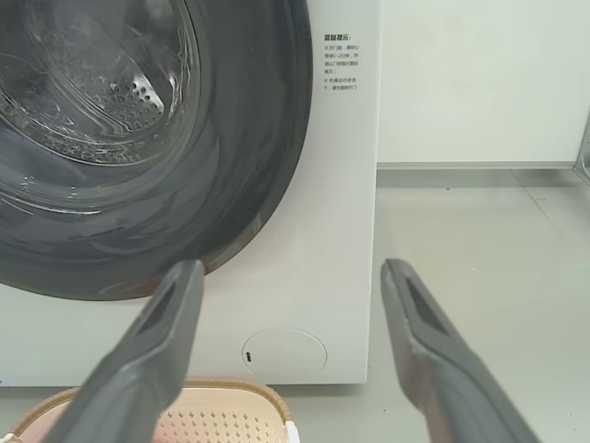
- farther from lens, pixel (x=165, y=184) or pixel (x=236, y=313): pixel (x=236, y=313)
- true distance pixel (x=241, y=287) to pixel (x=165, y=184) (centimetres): 14.9
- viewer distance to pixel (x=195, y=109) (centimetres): 43.1
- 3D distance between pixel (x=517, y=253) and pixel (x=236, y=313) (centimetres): 62.2
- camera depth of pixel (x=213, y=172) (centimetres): 43.9
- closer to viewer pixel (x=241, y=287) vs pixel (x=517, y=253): pixel (x=241, y=287)
